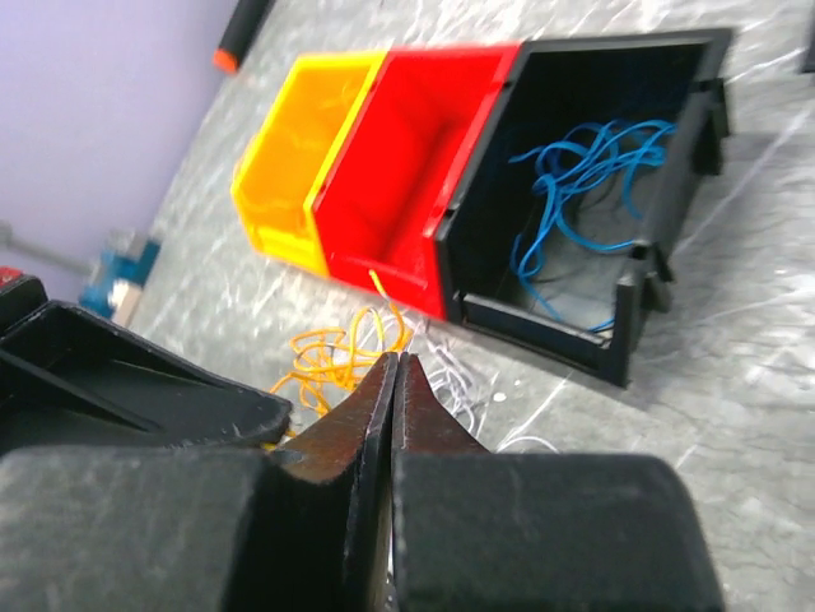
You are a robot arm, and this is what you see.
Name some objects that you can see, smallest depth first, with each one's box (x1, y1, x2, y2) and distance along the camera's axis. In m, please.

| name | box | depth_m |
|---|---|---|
| black plastic bin | [0, 277, 290, 454] | 0.148 |
| black plastic bin | [436, 29, 732, 386] | 0.323 |
| blue cable | [508, 120, 675, 321] | 0.328 |
| white cable | [382, 315, 479, 433] | 0.349 |
| red plastic bin | [313, 43, 520, 319] | 0.413 |
| orange cable | [269, 270, 413, 418] | 0.423 |
| yellow plastic bin | [232, 51, 386, 275] | 0.471 |

